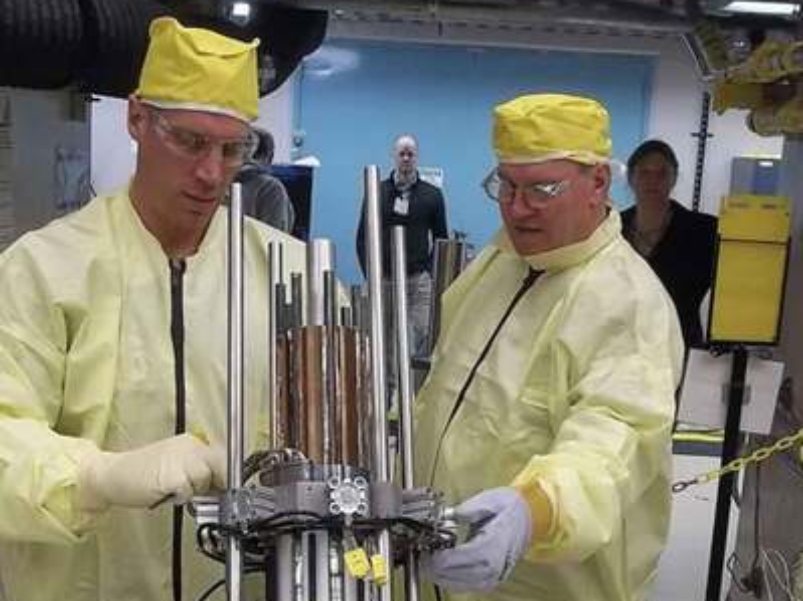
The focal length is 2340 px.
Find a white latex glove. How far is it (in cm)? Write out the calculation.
Position in the image: (149, 475)
Edges: (77, 487), (224, 461)
Apparent size = √((224 - 77)² + (487 - 461)²) = 149 px
Actual size ≈ 18.5 cm
Distance from the camera = focal length · actual size / apparent size = 2340 · 18.5 / 149 = 290.5 cm
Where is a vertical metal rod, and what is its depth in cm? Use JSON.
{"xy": [377, 366], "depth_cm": 292.1}
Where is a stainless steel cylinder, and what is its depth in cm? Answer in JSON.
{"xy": [234, 409], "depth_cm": 291.2}
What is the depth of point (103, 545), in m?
3.362
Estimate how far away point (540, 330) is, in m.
3.546
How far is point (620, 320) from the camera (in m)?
3.398
